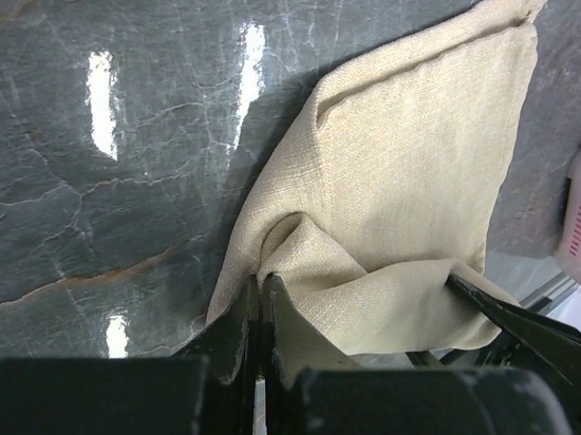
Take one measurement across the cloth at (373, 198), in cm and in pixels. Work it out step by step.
Real size ≈ 13.6 cm
Endpoints: (356, 353), (392, 43)
Size in pixels = √((392 − 356)² + (353 − 43)²) = 312 px
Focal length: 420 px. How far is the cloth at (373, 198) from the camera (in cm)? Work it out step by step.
Distance from the camera = focal length × real size ÷ size in pixels = 420 × 13.6 ÷ 312 = 18.3 cm
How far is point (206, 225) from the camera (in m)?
0.14
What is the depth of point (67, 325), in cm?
12.2
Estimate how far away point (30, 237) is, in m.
0.10
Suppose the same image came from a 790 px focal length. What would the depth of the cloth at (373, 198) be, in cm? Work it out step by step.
Distance from the camera = focal length × real size ÷ size in pixels = 790 × 13.6 ÷ 312 = 34.4 cm
